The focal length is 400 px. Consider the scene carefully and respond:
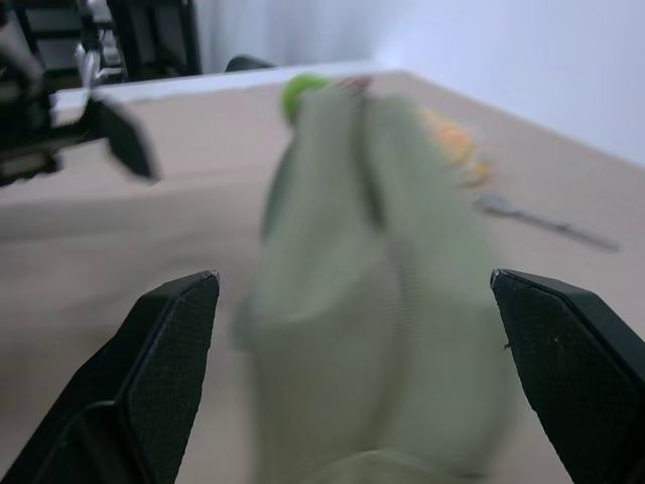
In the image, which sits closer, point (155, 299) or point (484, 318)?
point (155, 299)

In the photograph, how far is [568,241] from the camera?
0.361 m

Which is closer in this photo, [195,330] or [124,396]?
[124,396]

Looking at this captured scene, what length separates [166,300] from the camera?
0.076 meters

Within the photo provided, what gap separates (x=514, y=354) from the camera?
9.1cm

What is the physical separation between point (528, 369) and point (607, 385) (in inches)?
0.88

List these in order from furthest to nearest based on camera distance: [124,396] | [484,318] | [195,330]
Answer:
[484,318] > [195,330] > [124,396]

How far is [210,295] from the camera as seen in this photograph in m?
0.096

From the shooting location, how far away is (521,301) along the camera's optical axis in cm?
9.0

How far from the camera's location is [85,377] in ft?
0.198

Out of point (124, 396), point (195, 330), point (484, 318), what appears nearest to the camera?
point (124, 396)

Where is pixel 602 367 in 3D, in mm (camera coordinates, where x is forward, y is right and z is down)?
(64, 46, 20)

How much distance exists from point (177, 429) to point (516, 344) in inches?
2.92

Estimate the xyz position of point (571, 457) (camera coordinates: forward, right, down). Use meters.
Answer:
(0.071, 0.046, 0.038)

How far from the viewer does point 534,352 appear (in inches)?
3.27

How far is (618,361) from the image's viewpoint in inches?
2.43

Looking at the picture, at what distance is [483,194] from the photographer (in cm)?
41.9

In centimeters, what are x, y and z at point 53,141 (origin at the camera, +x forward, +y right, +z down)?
(21.0, -14.1, -5.4)
